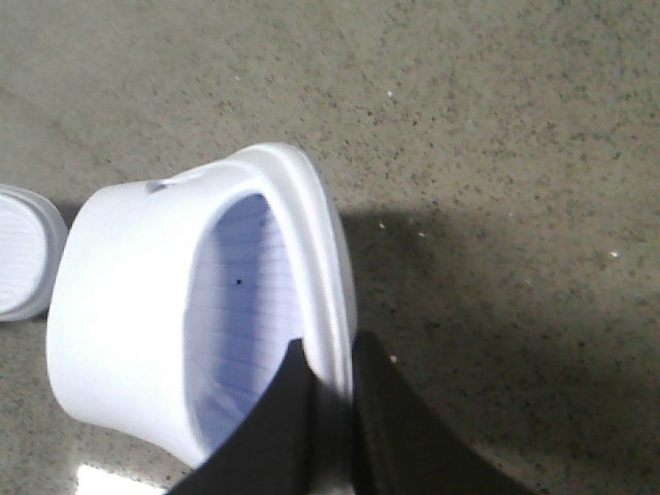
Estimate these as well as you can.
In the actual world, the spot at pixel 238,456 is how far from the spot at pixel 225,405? Roughly 7.1 centimetres.
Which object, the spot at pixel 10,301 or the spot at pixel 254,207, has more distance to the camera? The spot at pixel 10,301.
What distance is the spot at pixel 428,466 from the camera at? Roughly 6.7 centimetres.
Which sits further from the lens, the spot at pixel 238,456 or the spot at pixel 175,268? The spot at pixel 175,268.
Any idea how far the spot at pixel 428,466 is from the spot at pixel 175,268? Roughly 8.4 centimetres.
